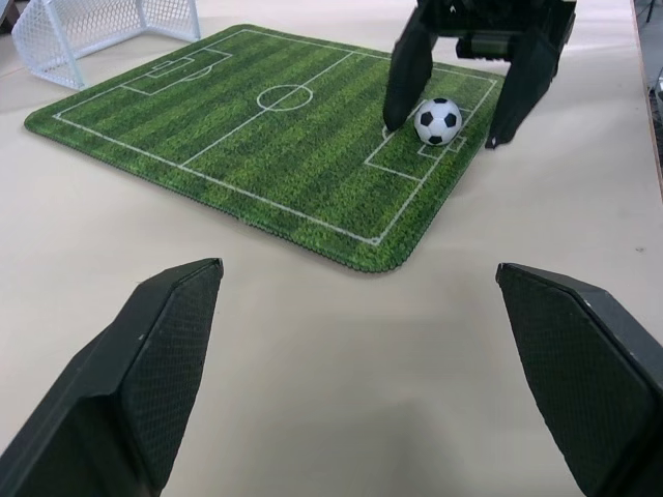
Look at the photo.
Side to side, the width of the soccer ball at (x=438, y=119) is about 2.2 cm.
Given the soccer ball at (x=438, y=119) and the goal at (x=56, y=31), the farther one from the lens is the goal.
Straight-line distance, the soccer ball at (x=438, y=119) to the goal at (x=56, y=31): 22.0 cm.
